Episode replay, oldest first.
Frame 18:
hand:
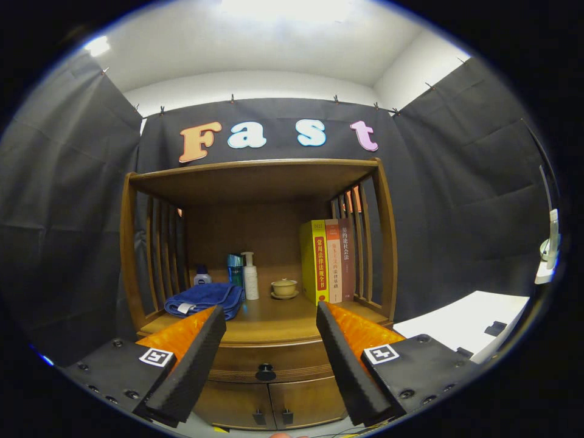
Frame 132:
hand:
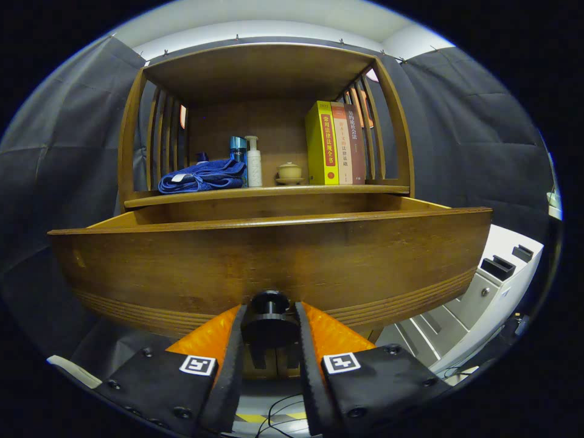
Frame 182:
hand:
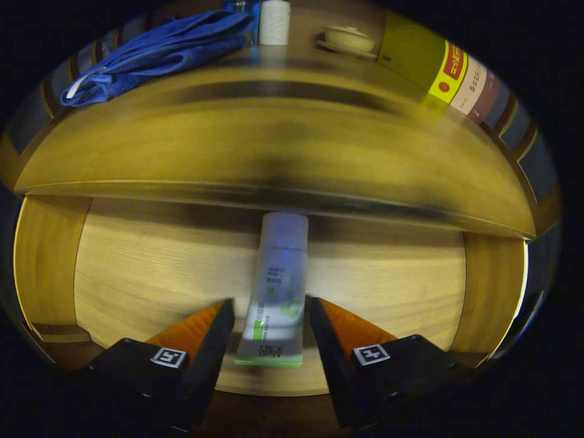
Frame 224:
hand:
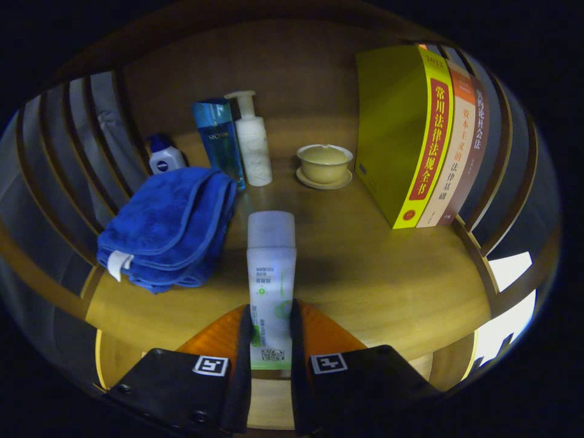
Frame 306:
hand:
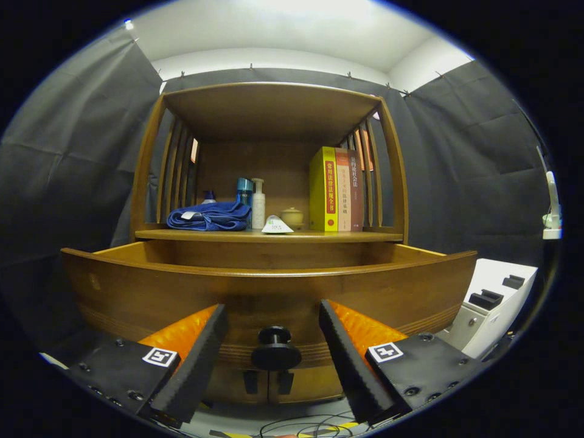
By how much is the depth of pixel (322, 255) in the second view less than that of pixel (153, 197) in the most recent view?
29.1 in

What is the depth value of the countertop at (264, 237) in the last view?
13.1 in

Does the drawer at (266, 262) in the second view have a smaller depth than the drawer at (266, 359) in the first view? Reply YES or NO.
YES

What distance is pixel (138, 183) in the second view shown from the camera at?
31.6 in

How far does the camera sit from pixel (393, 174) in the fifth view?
16.3 in

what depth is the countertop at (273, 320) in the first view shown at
17.2 in

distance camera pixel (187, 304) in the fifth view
5.3 in

